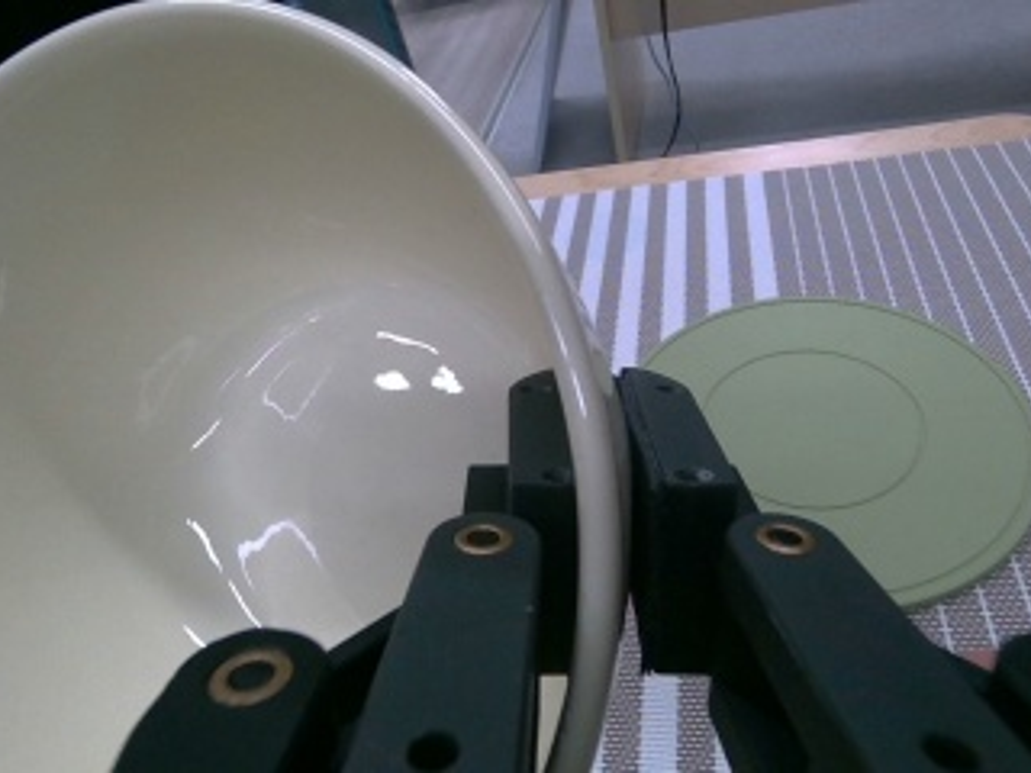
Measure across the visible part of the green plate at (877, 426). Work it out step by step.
Real size ≈ 15.2 cm
Opposite edges: (711, 320), (1024, 536)
Size in the image = √((1024 − 711)² + (536 − 320)²) = 380 px
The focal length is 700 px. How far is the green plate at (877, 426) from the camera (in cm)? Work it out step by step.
Distance from the camera = focal length × real size / size in the image = 700 × 15.2 / 380 = 28.0 cm
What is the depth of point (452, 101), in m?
2.250
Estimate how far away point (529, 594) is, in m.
0.064
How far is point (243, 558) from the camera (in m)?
0.173
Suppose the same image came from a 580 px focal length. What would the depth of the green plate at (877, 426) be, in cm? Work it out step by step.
Distance from the camera = focal length × real size / size in the image = 580 × 15.2 / 380 = 23.2 cm
